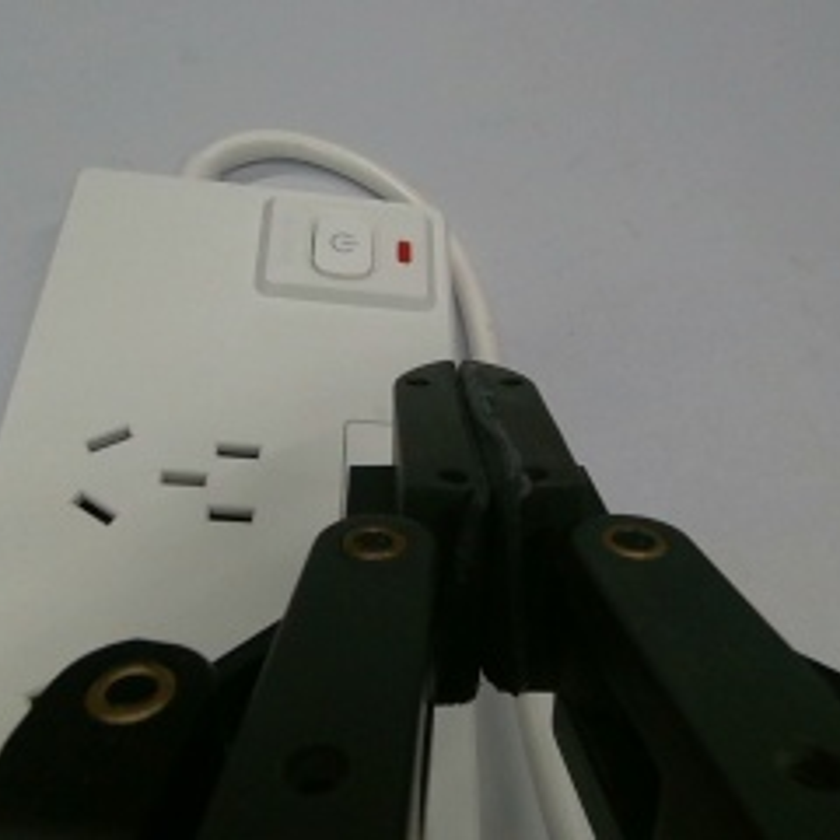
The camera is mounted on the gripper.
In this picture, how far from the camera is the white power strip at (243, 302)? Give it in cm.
16 centimeters
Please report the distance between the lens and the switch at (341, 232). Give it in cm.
17 centimeters
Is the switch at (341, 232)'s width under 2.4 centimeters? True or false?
true
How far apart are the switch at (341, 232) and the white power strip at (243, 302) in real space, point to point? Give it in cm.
3 centimeters
